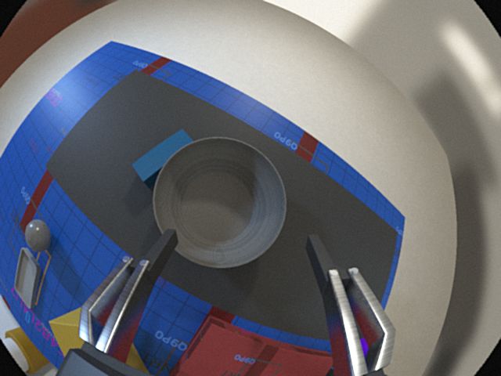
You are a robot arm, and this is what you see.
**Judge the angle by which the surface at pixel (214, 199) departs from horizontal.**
0°.

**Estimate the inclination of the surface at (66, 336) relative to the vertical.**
90°.

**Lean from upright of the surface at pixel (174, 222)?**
33°.

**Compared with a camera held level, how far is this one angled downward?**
67°.

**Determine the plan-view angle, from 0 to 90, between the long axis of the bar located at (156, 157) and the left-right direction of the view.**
45°.

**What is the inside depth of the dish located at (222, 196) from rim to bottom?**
0.041 m.

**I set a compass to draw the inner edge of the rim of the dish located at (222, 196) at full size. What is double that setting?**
0.132 m.

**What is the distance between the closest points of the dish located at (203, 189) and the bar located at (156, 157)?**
0.012 m.

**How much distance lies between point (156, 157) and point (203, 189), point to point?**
0.068 m.

